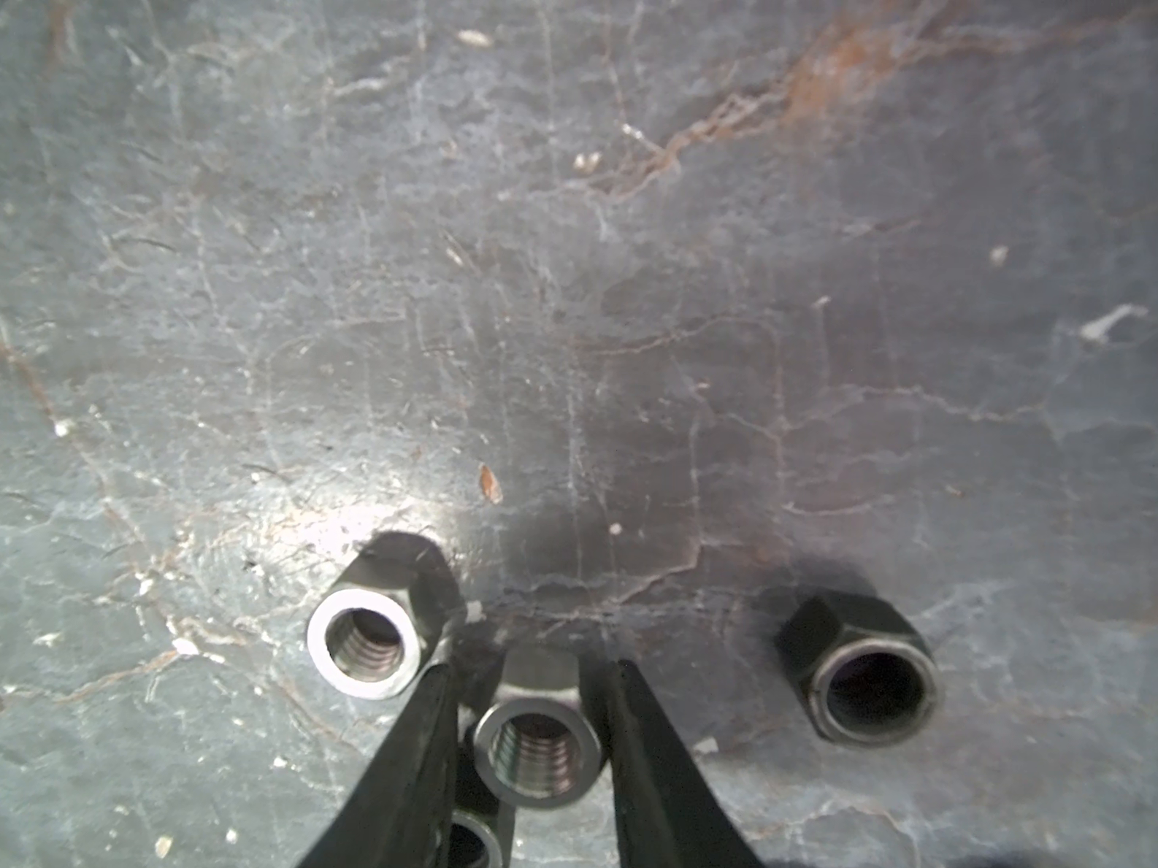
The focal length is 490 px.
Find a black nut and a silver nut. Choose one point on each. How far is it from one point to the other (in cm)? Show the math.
Black nut: at (859, 664), depth ≈ 8.6 cm
Silver nut: at (537, 743), depth ≈ 9.5 cm
Gap across the image ≈ 5.9 cm
Depth gap = 9.5 - 8.6 = 0.9 cm
Total distance = √(gap across the image² + depth gap²) = √(5.9² + 0.9²) = 6.0 cm
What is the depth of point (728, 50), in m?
0.073
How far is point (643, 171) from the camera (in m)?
0.077
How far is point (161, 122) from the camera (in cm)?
8.2
